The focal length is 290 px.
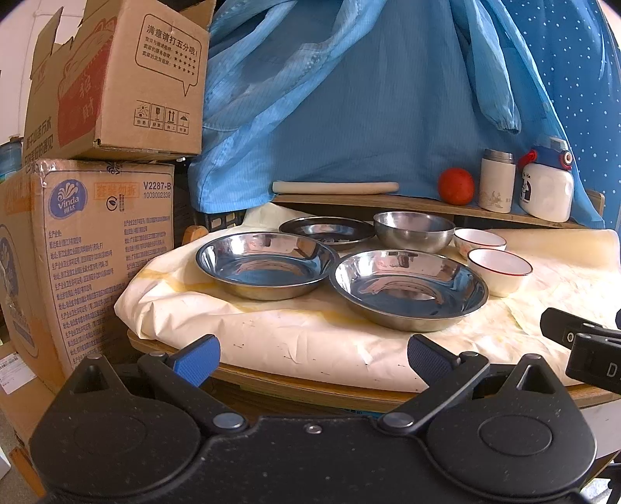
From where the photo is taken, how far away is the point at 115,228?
0.875ft

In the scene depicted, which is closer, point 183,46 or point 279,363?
point 279,363

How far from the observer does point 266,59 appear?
354mm

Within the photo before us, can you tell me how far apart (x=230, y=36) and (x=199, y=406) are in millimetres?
504

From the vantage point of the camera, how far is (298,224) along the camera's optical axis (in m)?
0.503

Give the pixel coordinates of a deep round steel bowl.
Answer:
(413, 230)

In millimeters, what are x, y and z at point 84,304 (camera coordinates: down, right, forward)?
(39, -238, 230)

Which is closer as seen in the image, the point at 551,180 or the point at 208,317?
the point at 208,317

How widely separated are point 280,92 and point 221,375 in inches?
13.51

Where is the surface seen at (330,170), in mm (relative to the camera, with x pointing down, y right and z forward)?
(-188, 31, 542)

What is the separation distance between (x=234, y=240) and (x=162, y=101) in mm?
194

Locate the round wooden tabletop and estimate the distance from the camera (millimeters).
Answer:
(294, 388), 192 millimeters

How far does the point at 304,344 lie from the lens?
0.680ft

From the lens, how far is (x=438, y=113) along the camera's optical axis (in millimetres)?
447

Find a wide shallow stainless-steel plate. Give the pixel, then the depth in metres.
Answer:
(409, 291), 0.292 metres

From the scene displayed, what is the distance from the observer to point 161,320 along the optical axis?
22.0 cm

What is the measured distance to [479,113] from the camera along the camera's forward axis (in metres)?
0.414

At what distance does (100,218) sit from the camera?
0.244 meters

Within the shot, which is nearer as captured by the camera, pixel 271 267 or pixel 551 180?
pixel 271 267

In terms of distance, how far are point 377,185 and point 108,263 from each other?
1.493 ft
